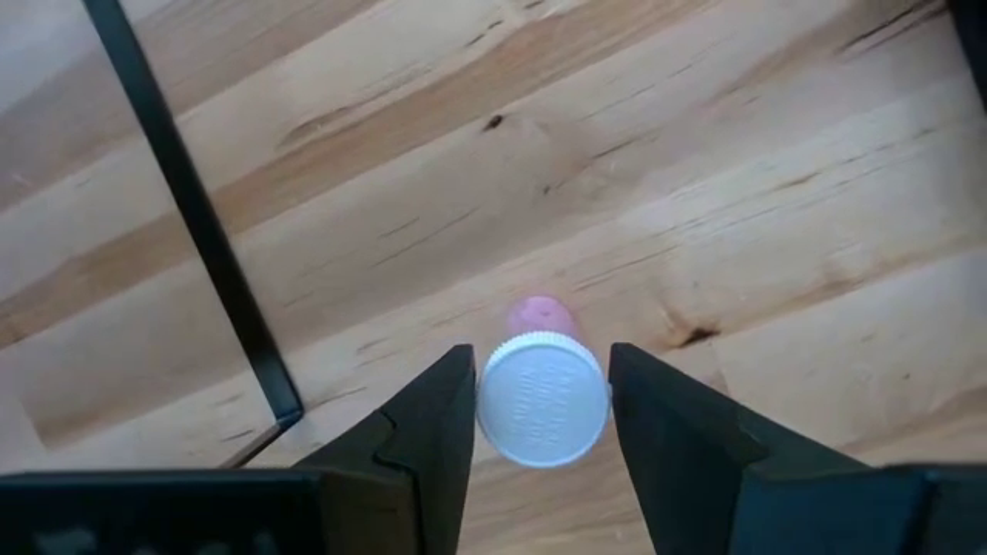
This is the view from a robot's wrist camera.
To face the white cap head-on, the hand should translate 3 millimetres left and 3 millimetres down.
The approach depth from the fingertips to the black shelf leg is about 74 millimetres.
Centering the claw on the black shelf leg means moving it 118 millimetres left and 9 millimetres up.
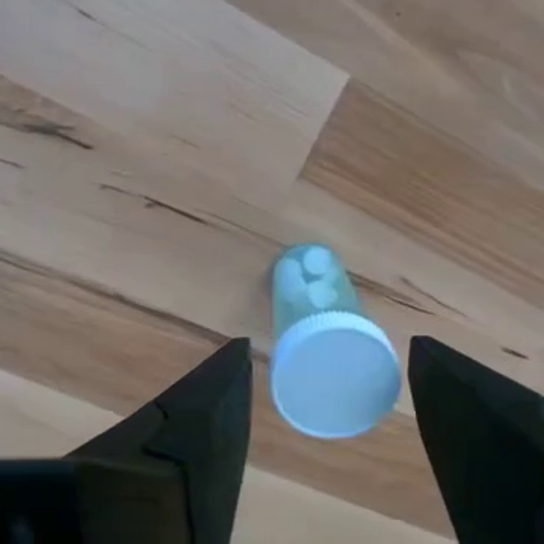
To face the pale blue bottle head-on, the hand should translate 4 millimetres left and 9 millimetres up.
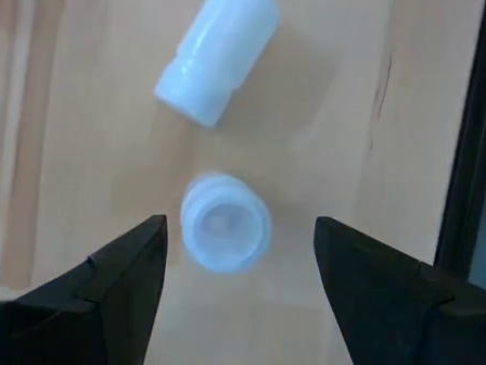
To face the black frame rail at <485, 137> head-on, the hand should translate 131 millimetres right and 10 millimetres up.
